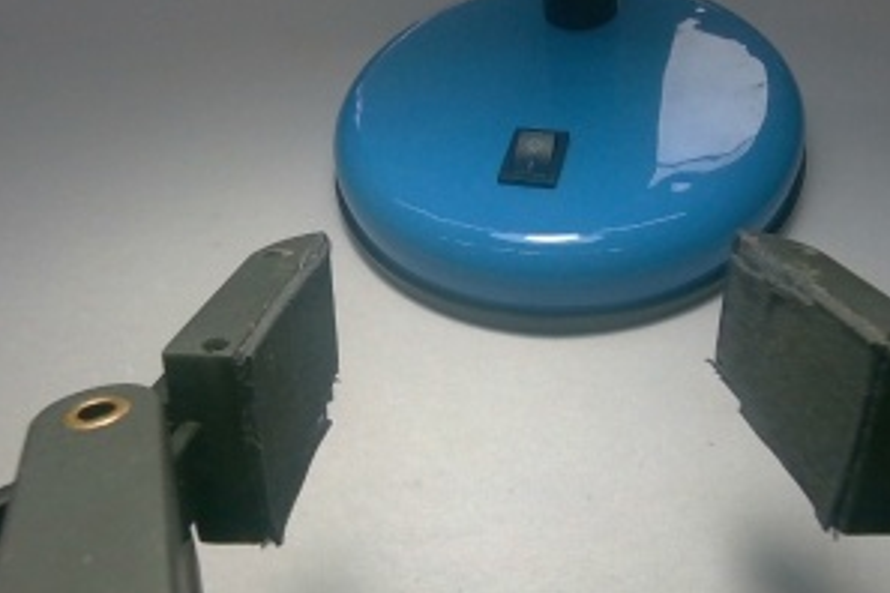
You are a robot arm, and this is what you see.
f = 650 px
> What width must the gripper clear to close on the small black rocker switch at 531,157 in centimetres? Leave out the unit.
1.4
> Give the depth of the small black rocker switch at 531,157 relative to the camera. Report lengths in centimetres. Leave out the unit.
17.1
